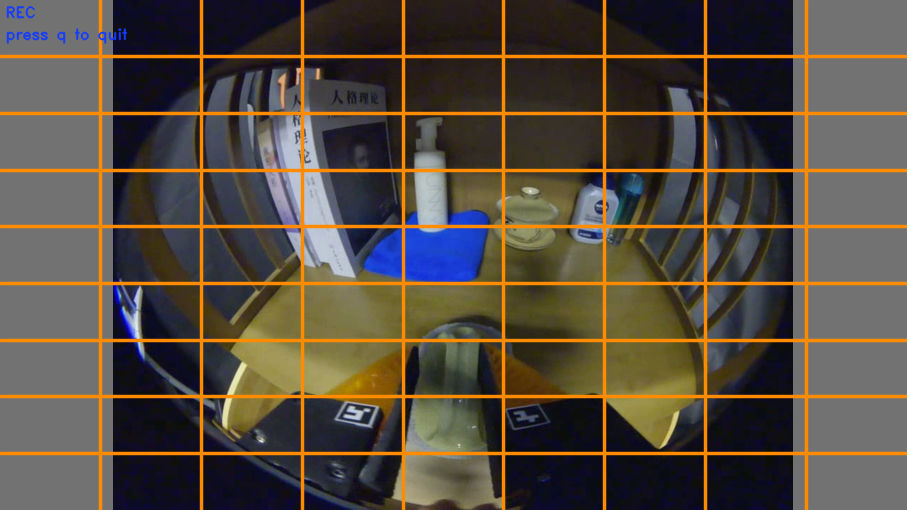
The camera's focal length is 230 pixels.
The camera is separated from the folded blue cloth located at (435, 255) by 25.9 cm.
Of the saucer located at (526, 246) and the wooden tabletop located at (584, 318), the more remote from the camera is the saucer.
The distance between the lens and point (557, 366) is 15.2 cm.
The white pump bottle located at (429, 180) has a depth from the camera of 28.0 cm.
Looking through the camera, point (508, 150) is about 27.6 cm away.
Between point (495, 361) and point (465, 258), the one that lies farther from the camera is point (465, 258).
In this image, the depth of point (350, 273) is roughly 25.4 cm.
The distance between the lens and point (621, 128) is 20.1 cm.
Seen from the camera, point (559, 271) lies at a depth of 25.8 cm.
